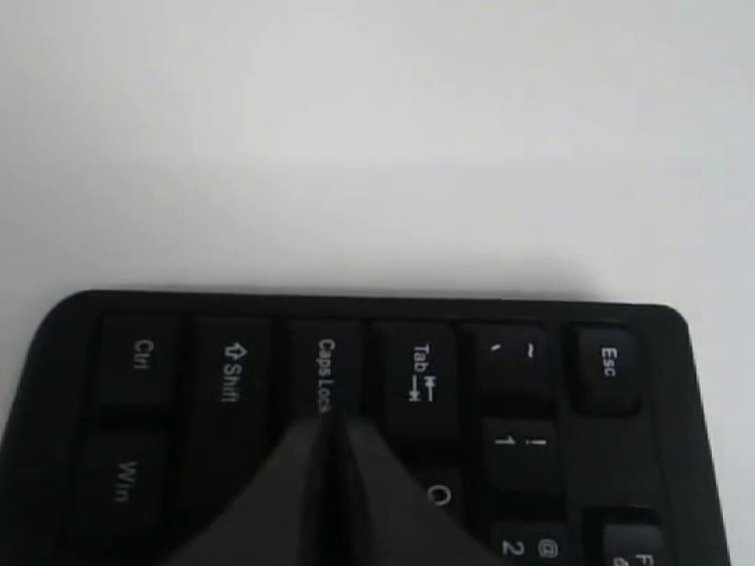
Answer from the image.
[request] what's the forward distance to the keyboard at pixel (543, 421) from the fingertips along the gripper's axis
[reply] The keyboard at pixel (543, 421) is 1.7 cm ahead.
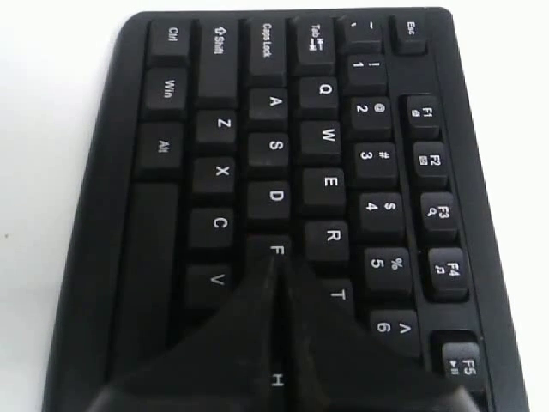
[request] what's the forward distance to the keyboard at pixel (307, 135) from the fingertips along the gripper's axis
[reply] The keyboard at pixel (307, 135) is 4.9 cm ahead.
